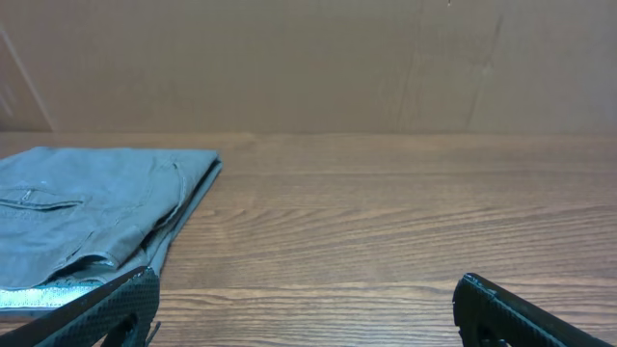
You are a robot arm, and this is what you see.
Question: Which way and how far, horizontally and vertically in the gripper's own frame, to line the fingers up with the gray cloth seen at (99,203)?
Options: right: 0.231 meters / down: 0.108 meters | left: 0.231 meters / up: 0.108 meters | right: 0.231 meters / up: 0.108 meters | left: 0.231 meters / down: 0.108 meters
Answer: left: 0.231 meters / down: 0.108 meters

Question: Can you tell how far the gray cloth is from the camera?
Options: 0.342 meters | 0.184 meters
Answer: 0.342 meters

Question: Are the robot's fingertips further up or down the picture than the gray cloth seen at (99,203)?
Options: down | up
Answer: down

